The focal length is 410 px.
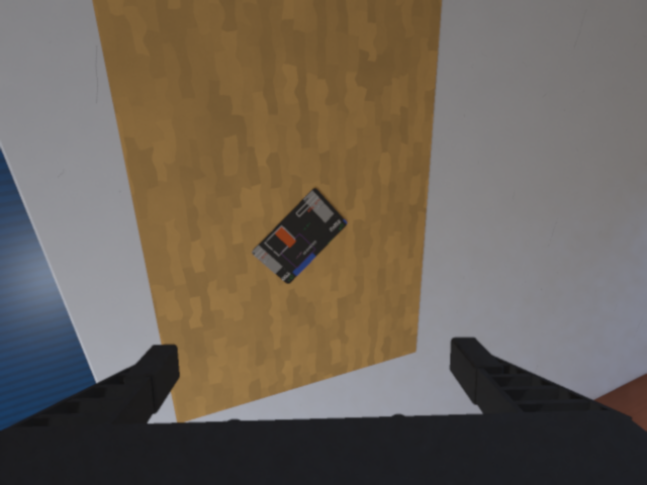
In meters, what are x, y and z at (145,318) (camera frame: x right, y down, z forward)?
(-0.158, 0.068, 0.363)

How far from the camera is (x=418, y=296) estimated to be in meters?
0.48

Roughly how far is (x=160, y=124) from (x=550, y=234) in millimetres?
485

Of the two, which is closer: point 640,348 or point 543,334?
point 543,334

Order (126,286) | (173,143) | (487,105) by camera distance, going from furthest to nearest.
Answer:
(487,105) > (126,286) > (173,143)

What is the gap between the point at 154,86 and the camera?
0.31 m

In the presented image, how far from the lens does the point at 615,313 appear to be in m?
0.66

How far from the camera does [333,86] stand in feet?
1.18

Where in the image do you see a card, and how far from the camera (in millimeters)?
[300,236], 394 millimeters

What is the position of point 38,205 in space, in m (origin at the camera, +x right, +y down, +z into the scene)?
(-0.211, -0.027, 0.303)

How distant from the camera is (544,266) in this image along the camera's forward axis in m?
0.55

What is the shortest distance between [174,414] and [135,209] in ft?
0.70

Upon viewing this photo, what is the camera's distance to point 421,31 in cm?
37.3

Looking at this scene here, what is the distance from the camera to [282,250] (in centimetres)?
39.2

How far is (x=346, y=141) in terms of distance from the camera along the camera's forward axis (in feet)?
1.25

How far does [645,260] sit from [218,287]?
0.66m

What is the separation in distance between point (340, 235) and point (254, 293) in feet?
0.34

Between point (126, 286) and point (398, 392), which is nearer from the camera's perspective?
point (126, 286)
